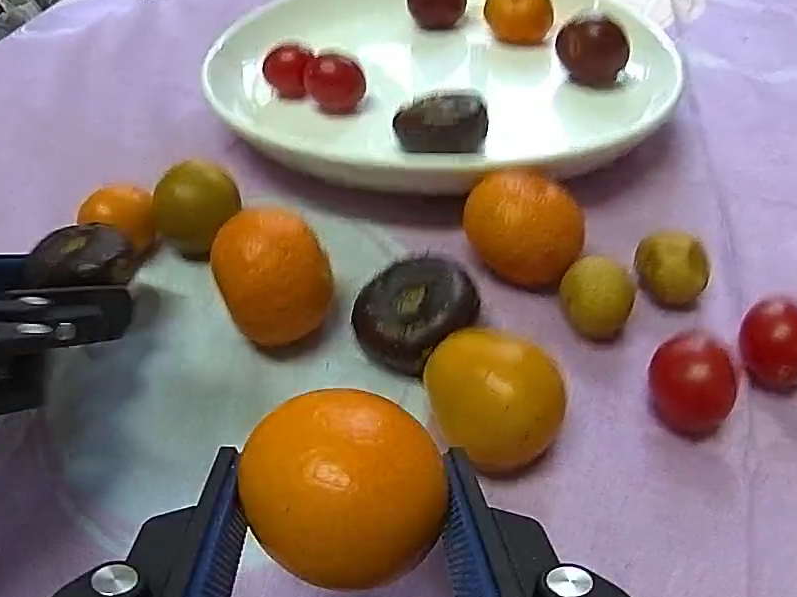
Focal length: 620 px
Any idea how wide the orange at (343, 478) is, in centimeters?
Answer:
3.7
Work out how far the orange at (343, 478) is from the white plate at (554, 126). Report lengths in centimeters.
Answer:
23.8
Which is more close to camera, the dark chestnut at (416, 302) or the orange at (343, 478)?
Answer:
orange
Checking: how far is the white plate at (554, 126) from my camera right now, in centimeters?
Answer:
27.8
